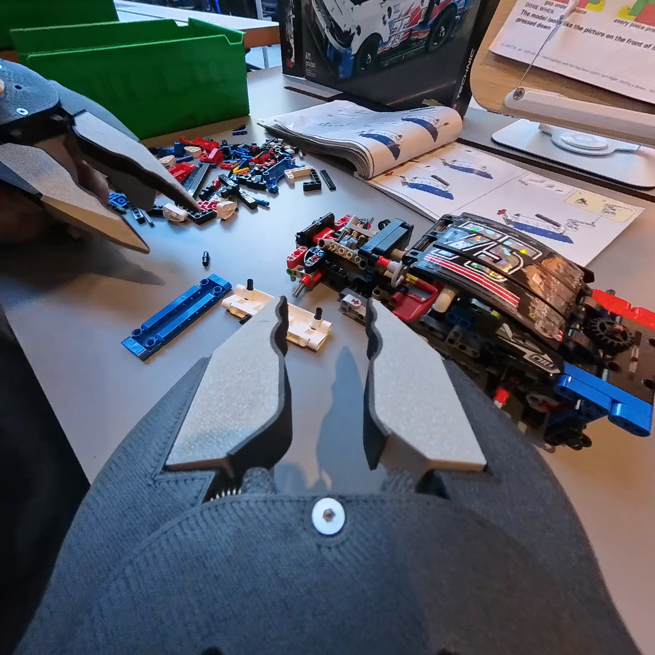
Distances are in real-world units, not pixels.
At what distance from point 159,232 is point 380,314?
0.280 meters

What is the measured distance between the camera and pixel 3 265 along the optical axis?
0.839ft

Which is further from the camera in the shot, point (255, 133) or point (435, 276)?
point (255, 133)

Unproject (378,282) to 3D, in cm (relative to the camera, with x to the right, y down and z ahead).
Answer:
(4.0, -3.5, 21.4)

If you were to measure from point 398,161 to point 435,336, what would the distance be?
274mm

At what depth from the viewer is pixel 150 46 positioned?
36.0cm

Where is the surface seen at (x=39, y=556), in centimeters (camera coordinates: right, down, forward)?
(-15.7, 12.5, 15.0)

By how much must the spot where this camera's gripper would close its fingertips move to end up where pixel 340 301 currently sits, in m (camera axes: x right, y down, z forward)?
(0.011, -0.006, 0.061)

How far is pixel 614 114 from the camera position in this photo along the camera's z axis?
29.8 cm

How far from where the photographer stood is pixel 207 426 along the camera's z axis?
0.070 metres

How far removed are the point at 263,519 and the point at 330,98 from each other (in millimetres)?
715

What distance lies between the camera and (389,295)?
21.4cm

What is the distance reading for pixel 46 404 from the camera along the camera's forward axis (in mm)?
185

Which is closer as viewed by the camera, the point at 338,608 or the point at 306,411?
the point at 338,608

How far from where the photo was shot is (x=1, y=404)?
17.6cm

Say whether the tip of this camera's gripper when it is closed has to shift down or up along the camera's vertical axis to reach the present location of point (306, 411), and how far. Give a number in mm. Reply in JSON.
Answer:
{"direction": "down", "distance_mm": 68}

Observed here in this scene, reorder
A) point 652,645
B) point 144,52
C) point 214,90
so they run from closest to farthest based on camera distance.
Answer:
point 652,645 → point 144,52 → point 214,90

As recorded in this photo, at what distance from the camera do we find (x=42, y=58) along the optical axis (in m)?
0.316

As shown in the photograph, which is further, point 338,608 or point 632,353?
point 632,353

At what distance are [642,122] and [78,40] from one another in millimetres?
791

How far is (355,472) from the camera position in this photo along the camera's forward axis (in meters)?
0.156

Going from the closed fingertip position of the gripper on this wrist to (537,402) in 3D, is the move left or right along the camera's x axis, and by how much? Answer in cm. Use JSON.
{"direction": "right", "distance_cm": 12.8}

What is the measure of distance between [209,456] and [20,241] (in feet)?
1.163

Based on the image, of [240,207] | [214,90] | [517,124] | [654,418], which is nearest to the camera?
[654,418]

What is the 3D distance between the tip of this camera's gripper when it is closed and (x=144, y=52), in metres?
0.470

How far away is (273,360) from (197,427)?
0.031m

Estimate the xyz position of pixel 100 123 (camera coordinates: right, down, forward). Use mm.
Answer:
(-176, -158, 213)
